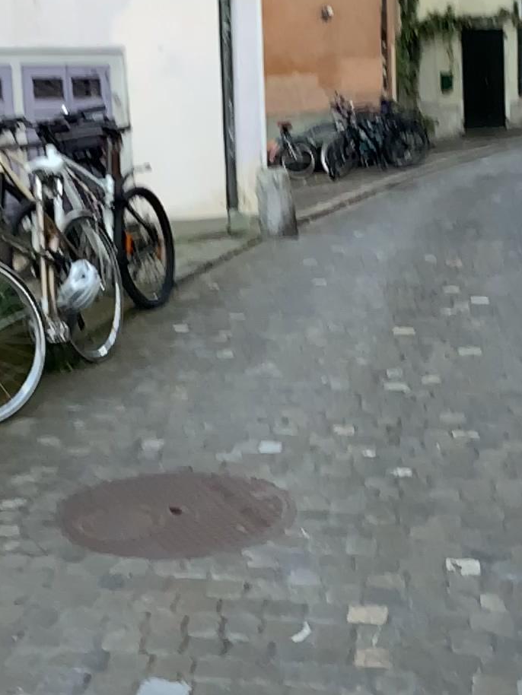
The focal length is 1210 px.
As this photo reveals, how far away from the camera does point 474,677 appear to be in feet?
8.81

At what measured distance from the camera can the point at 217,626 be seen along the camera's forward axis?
2.94m

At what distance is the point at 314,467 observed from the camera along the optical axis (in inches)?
159

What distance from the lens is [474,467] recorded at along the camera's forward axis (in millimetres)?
3968

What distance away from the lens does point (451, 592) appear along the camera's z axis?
3097 mm

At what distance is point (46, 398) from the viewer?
4.87 metres

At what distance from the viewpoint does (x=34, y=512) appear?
3.71 meters
